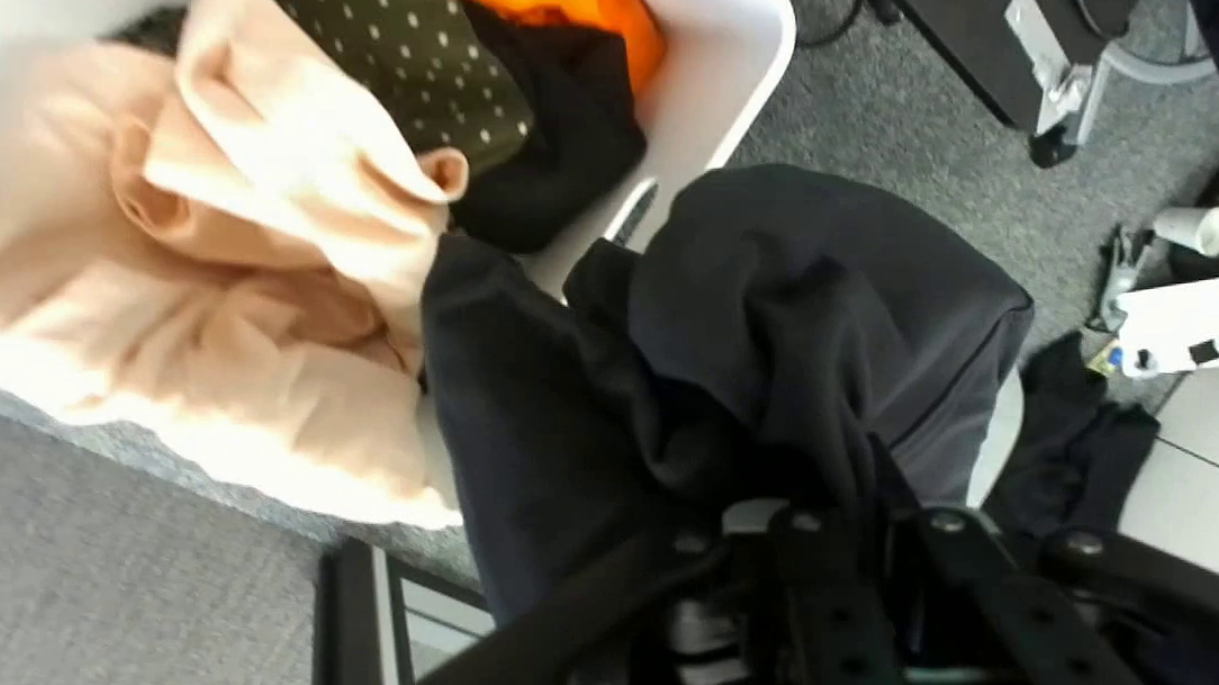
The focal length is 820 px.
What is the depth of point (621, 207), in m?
0.443
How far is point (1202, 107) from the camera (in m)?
1.555
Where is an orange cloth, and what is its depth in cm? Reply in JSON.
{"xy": [584, 3], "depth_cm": 43.7}
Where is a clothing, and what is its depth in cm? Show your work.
Location: (205, 212)
Opposite edges: (173, 449), (322, 54)
Size in the image = √((322 - 173)² + (449 - 54)²) = 422 px
Actual size ≈ 18.2 cm
Distance from the camera = focal length · actual size / size in the image = 820 · 18.2 / 422 = 35.4 cm
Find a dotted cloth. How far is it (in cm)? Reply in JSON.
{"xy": [379, 15], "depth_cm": 37.6}
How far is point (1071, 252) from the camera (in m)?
1.554
